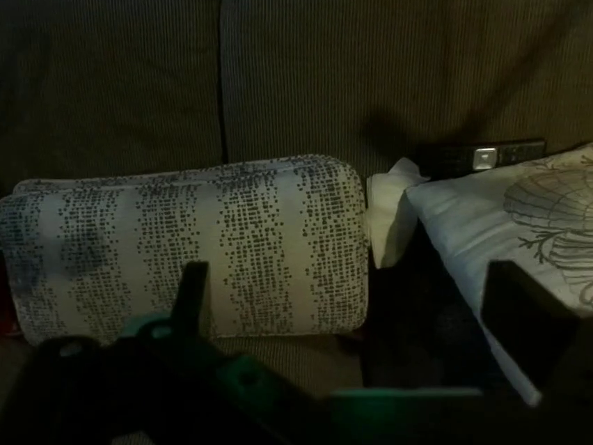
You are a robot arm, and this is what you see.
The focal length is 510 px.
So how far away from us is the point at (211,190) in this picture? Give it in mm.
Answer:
about 752 mm
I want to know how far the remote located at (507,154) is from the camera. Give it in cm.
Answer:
about 84.9 cm
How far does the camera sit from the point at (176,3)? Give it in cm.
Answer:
about 78.9 cm
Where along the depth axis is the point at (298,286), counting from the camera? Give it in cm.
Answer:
about 76.1 cm
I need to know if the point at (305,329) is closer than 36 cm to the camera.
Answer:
no
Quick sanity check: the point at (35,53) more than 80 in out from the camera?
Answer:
no
